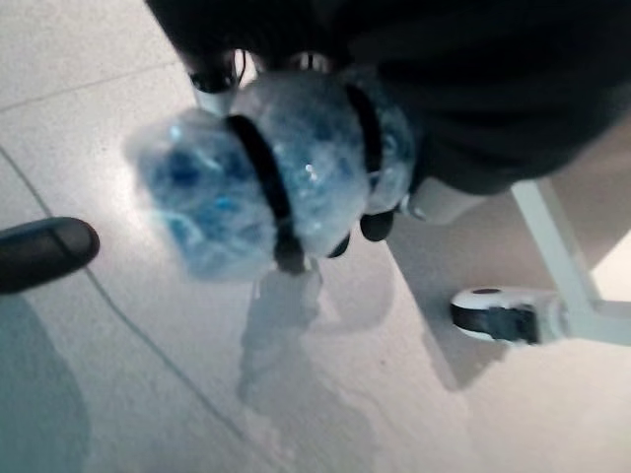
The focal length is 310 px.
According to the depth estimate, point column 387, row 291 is 50.0 centimeters from the camera.
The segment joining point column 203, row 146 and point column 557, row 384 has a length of 79.0 centimeters.
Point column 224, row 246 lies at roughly 8.7 centimeters from the camera.
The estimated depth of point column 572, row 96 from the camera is 7.0 centimeters.
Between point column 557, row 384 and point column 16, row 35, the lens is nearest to point column 16, row 35.
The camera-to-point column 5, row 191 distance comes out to 34.4 centimeters.
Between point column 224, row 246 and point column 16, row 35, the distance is 51.3 centimeters.
